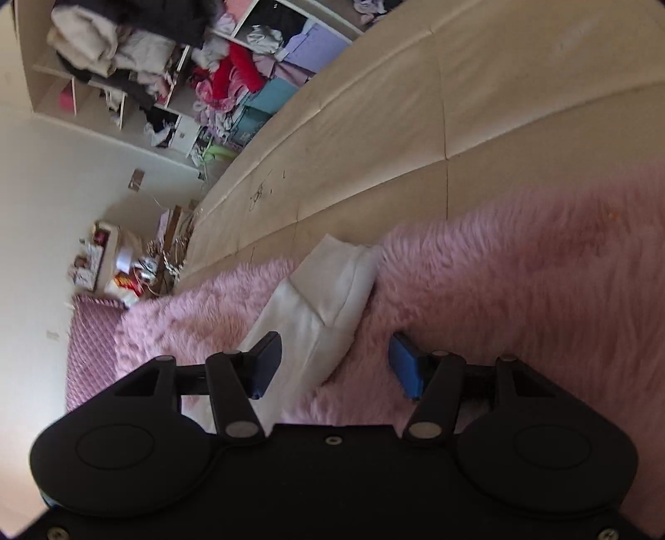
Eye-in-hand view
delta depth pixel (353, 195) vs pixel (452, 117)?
Pixel (353, 195) is farther by 7.0 centimetres.

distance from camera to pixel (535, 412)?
That's 5.5 centimetres.

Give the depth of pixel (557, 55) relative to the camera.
That's 13.0 centimetres.

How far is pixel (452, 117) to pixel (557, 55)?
Close to 10.1 centimetres.

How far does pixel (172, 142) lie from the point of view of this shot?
About 191.7 centimetres.

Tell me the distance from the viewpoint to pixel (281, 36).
Approximately 112.6 centimetres.

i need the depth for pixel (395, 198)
Approximately 22.4 centimetres.

